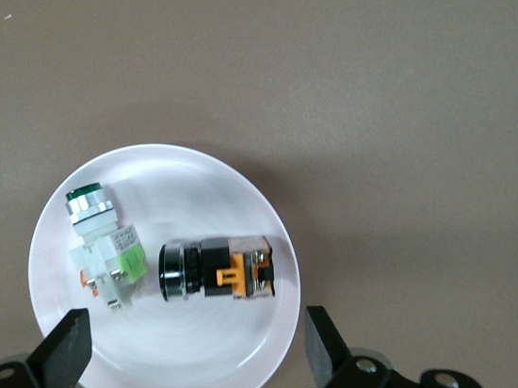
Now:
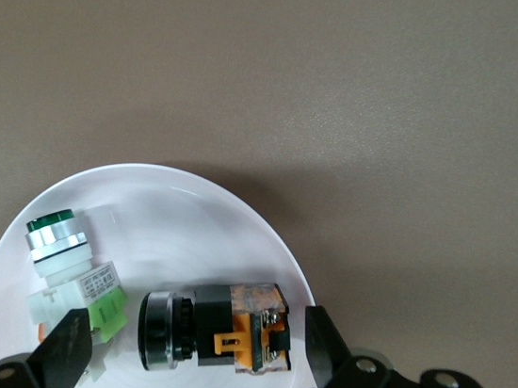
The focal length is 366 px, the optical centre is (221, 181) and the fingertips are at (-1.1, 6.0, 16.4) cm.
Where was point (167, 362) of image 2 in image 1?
[181, 294]
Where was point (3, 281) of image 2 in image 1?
[47, 241]
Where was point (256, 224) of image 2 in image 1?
[249, 191]
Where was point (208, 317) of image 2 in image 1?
[211, 258]
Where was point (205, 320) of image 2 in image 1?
[209, 260]
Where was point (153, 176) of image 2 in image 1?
[164, 154]
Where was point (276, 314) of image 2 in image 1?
[263, 254]
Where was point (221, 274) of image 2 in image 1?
[221, 230]
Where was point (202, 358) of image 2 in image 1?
[208, 289]
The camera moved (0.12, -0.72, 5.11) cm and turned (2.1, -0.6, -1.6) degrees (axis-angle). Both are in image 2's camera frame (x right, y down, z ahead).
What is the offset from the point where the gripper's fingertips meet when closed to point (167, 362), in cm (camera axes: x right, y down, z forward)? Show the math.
In image 1: (181, 294)
Lens distortion: small
With the camera's turn undone = (181, 294) rotated by (-2.1, 0.6, 1.6) degrees = (181, 308)
Parallax in y = 308 - 362 = -54 px
Pixels from centre = 308 - 181 = 127 px
Depth = (focal length · move down - pixels from centre · move ahead) / parallax = (366 · (-0.72) - 127 · 5.11) / (-54) = (-263.52 - 648.97) / (-54) = -912.49 / (-54) = 16.9 cm
Right of the camera = (x - centre x) · depth / focal length = (167 - 221) · 16.9 / 366 = -2.5 cm
Down from the camera = (y - centre y) · depth / focal length = (362 - 181) · 16.9 / 366 = 8.4 cm
Offset = (right, down, depth) - fingertips = (-2.5, 8.4, 16.9) - (-1.1, 6.0, 16.4) = (-1.4, 2.4, 0.5) cm
Between the fingers? no
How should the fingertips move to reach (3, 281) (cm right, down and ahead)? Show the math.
In image 1: (47, 241)
Lens distortion: small
With the camera's turn undone = (47, 241) rotated by (-2.1, 0.6, 1.6) degrees = (49, 250)
Parallax in x = 49 - 3 = 46 px
Pixels from centre = 49 - 221 = -172 px
Depth = (focal length · move right - pixels from centre · move ahead) / parallax = (366 · 0.12 - (-172) · 5.11) / 46 = (43.92 - (-878.92)) / 46 = 922.84 / 46 = 20.1 cm
Right of the camera ≈ -12.1 cm
Down from the camera ≈ 5.6 cm
Offset = (right, down, depth) - fingertips = (-12.1, 5.6, 20.1) - (-1.1, 6.0, 16.4) = (-11.0, -0.4, 3.7) cm
Between the fingers? no
